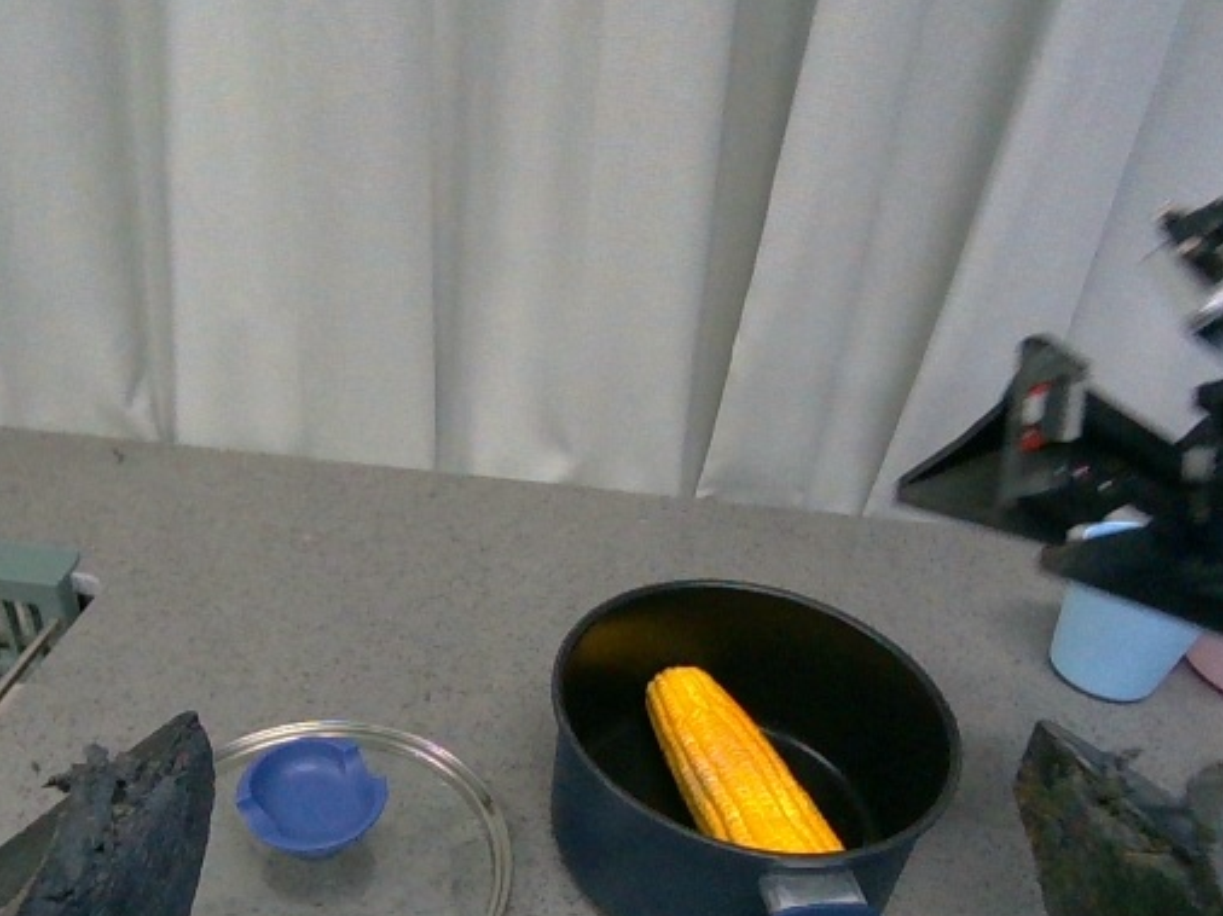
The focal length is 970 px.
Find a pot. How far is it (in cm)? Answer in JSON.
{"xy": [866, 733], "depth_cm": 45.1}
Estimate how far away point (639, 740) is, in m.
0.49
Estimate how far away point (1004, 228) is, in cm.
58.0
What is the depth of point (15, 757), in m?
0.47
